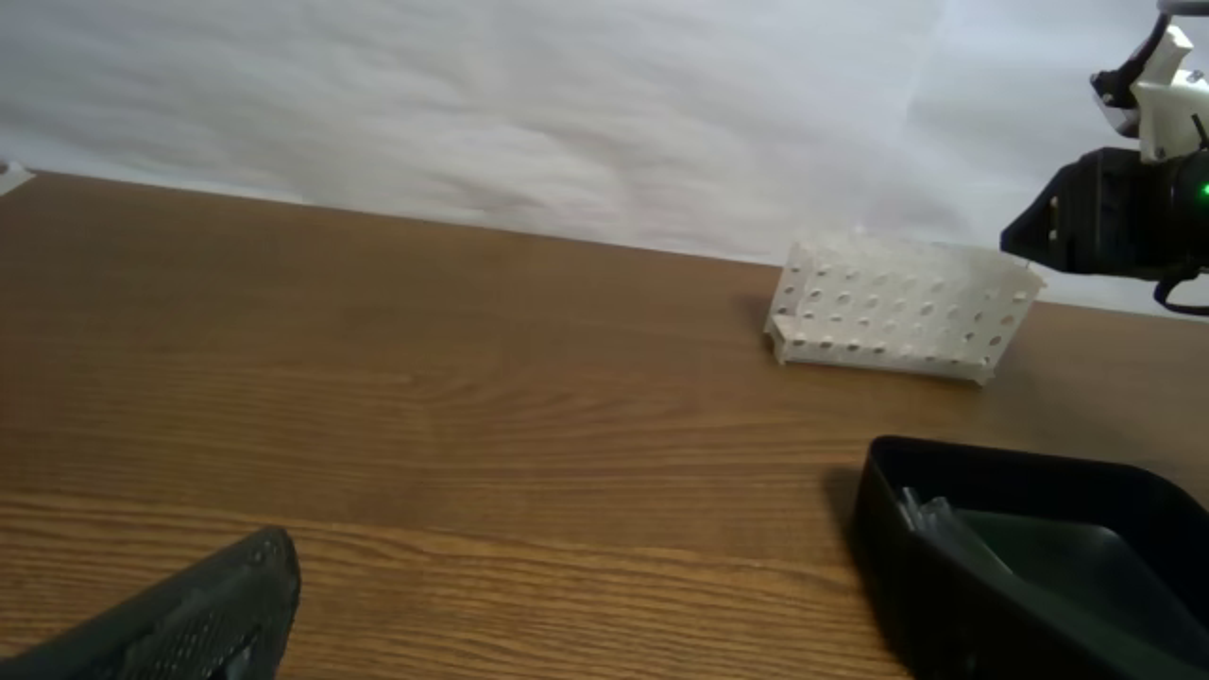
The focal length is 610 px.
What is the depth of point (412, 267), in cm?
53.9
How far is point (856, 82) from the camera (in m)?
0.553
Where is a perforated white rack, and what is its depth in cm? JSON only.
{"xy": [888, 303], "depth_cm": 46.2}
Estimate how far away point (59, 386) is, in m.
0.356
